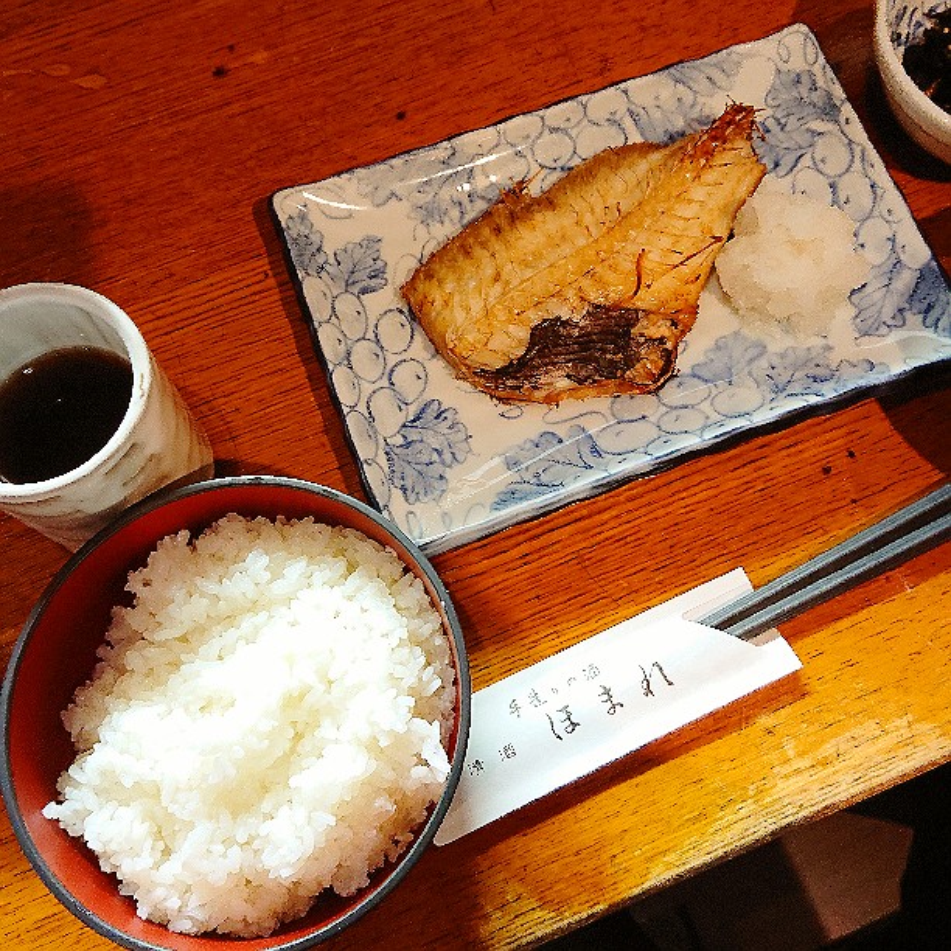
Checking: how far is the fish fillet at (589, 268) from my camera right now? Somewhere near 54.8 cm.
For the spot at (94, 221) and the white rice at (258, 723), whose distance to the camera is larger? The spot at (94, 221) is the farther one.
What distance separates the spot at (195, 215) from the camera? It's roughly 55.9 cm from the lens.
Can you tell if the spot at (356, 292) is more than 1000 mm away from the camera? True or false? False.
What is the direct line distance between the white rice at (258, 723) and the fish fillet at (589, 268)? My estimate is 21.2 cm.
